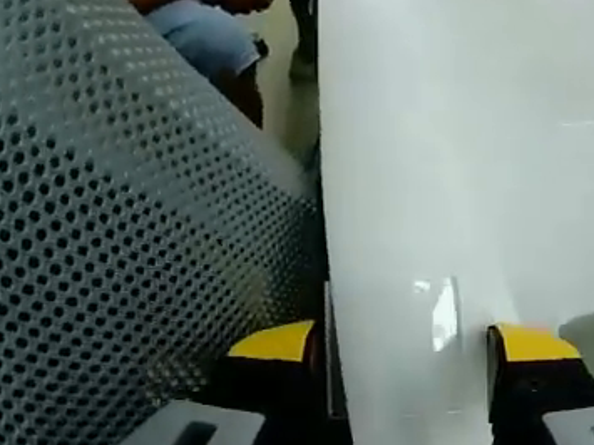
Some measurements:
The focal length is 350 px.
What's the range from the camera to pixel (250, 173) (m)? Round it.
roughly 0.12 meters

how far away is pixel (407, 348) from pixel (568, 221)
In m, please. Round it.
roughly 0.09 meters

Which is at a greater distance from the camera, pixel (107, 253) or pixel (407, 348)?
pixel (407, 348)

Has pixel (121, 139) got more than 0.03 meters of space between it and the camera? Reply YES or NO.
YES

Pixel (250, 173) from pixel (348, 245), distance (m)? Round it.
roughly 0.05 meters

